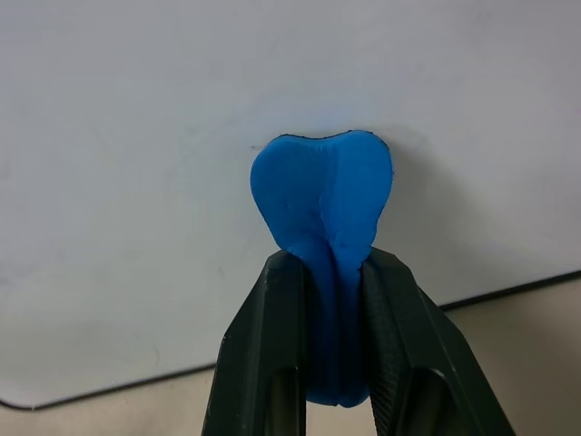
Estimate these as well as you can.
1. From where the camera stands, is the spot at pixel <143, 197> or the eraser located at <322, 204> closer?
eraser located at <322, 204>
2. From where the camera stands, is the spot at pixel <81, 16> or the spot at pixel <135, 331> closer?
spot at pixel <81, 16>
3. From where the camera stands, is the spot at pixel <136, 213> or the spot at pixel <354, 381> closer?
spot at pixel <354, 381>
